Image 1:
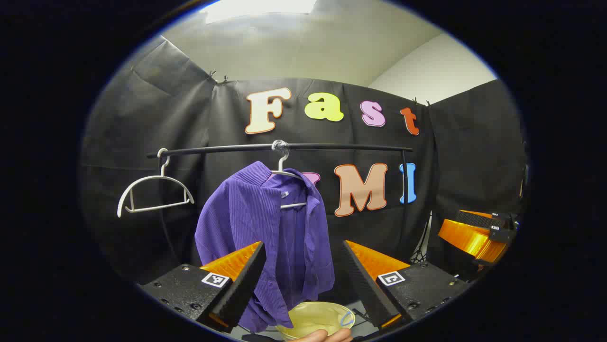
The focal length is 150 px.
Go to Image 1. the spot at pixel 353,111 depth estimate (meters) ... 0.815
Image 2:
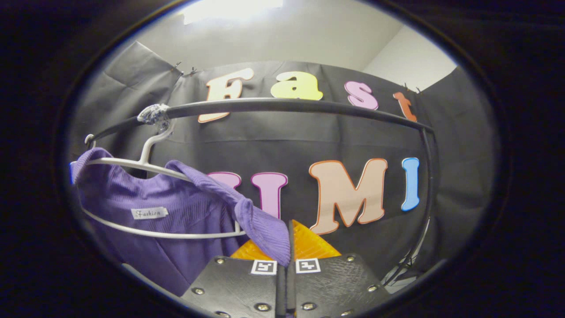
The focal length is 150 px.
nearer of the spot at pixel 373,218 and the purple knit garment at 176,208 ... purple knit garment at 176,208
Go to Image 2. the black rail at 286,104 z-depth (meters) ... 0.150
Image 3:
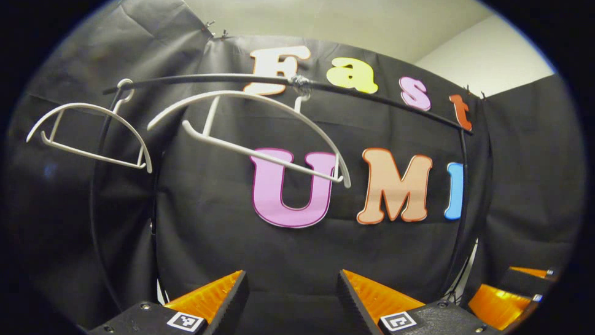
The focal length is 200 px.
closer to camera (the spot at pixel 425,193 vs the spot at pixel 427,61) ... spot at pixel 425,193
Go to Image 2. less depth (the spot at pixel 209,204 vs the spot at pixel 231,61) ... spot at pixel 209,204
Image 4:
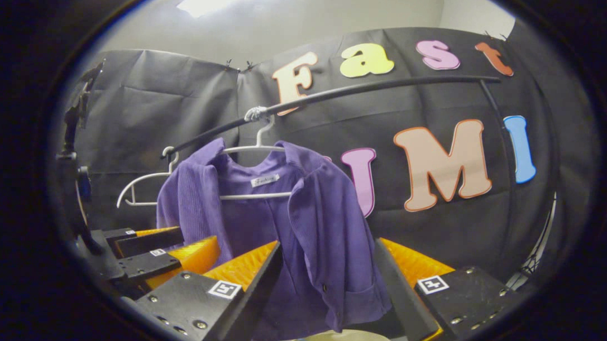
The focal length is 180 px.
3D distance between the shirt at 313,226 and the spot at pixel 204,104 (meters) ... 0.814
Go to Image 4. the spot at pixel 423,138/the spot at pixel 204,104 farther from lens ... spot at pixel 204,104
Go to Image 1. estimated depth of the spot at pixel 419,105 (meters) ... 0.859
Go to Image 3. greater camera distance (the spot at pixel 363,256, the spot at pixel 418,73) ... spot at pixel 418,73
